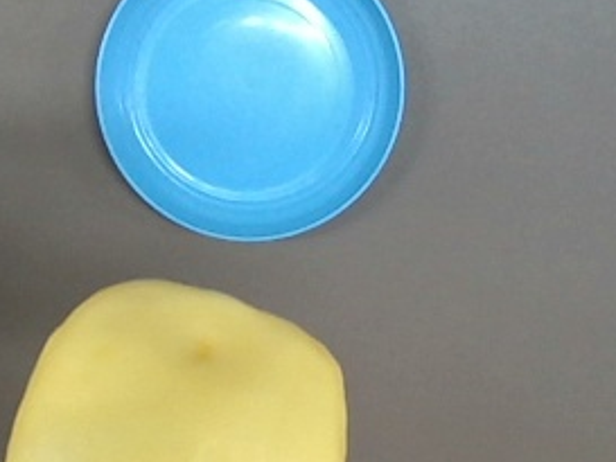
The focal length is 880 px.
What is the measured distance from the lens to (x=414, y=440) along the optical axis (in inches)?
25.10

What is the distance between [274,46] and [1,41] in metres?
0.180

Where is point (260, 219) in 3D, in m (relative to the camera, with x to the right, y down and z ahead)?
(-0.032, -0.008, 0.580)

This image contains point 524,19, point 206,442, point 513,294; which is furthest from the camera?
point 513,294

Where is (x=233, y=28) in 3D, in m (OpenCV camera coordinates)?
(-0.049, -0.131, 0.557)

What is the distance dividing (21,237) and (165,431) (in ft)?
1.634

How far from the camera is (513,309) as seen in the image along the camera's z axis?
61.8 centimetres

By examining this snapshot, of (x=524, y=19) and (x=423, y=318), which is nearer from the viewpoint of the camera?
(x=524, y=19)

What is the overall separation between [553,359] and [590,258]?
0.076 m

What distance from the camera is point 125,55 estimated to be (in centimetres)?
55.0

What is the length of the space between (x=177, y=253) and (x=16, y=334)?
0.129m

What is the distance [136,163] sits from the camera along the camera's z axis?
566 millimetres

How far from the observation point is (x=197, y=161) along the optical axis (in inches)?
22.66

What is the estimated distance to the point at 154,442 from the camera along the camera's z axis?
123mm

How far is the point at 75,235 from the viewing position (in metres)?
0.590

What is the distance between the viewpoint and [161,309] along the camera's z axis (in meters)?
0.141

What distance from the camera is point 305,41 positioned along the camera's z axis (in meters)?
0.562

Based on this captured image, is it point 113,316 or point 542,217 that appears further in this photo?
point 542,217

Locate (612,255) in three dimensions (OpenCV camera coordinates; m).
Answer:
(0.206, 0.016, 0.613)

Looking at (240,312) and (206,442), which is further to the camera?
(240,312)

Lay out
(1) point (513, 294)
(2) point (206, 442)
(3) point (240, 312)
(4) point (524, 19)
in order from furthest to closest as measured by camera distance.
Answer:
(1) point (513, 294) > (4) point (524, 19) > (3) point (240, 312) > (2) point (206, 442)

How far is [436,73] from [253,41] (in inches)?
4.79

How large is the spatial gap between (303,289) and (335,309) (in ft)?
0.087
